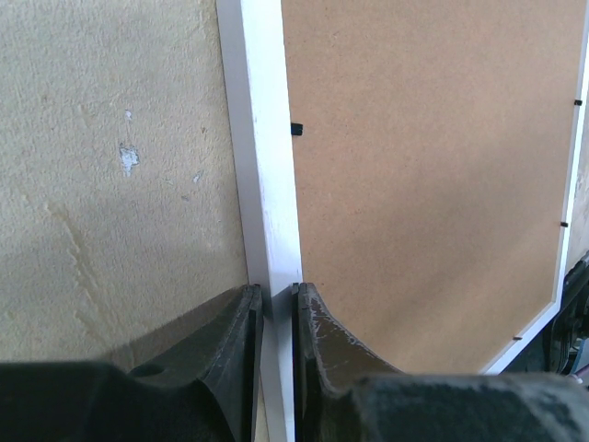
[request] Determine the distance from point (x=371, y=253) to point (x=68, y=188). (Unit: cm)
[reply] 12.7 centimetres
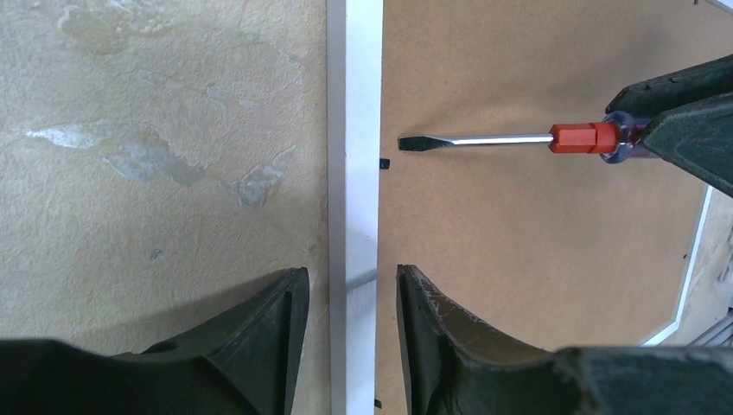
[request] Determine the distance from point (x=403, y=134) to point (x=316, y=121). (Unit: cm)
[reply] 3.8 centimetres
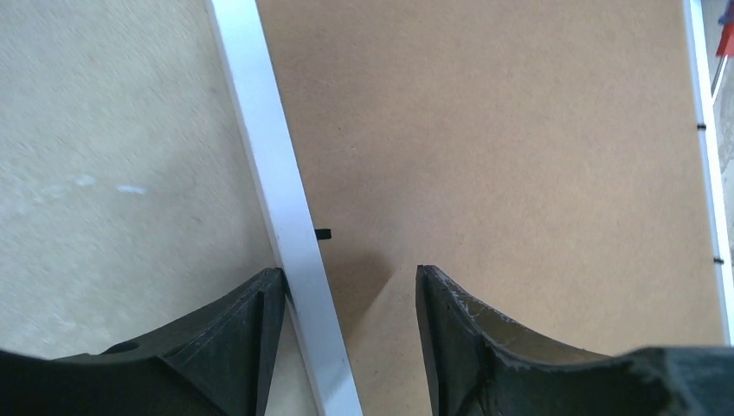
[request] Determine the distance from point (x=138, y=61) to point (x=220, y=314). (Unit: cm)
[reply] 9.5 centimetres
